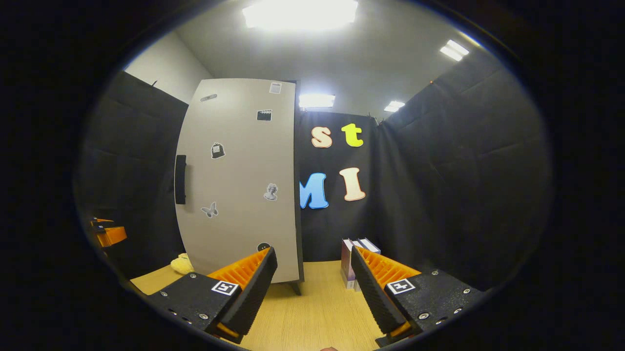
how far away is the surface at column 393, row 196 from the surface at column 312, row 238
Answer in cm.
72.1 centimeters
how far away is the surface at column 290, row 295 from the surface at column 332, row 223
Answer in cm.
75.6 centimeters
how far away is the surface at column 340, row 281 from the surface at column 286, row 290
Answer in cm.
23.1 centimeters
How far is the surface at column 393, row 196 from where the picture was taken, in cm?
109.3 centimeters
